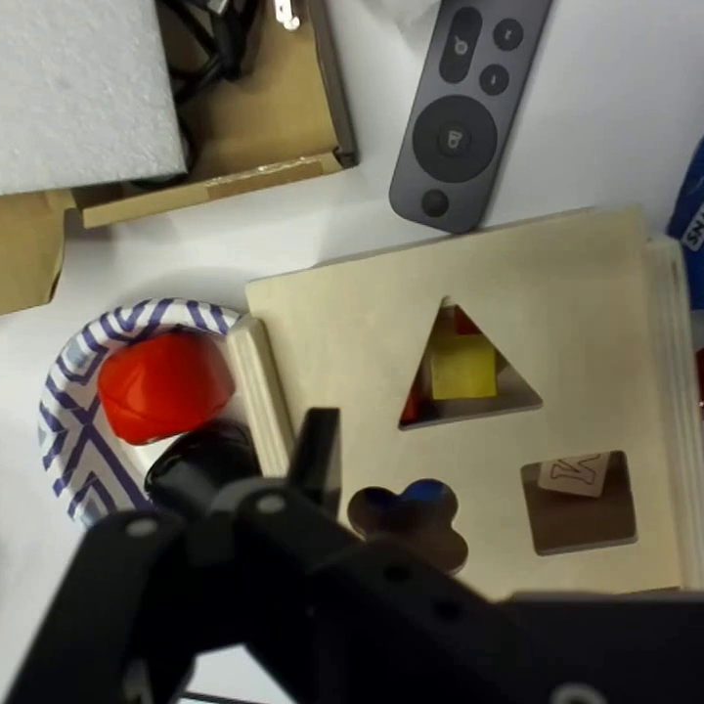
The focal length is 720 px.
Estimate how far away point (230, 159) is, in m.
0.35
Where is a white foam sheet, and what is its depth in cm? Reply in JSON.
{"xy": [15, 89], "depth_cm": 28.7}
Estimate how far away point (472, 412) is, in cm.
25.9
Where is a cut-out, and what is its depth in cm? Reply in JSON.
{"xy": [466, 384], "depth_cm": 32.9}
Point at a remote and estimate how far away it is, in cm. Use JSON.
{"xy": [484, 42], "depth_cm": 32.2}
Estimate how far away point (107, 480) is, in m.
0.39
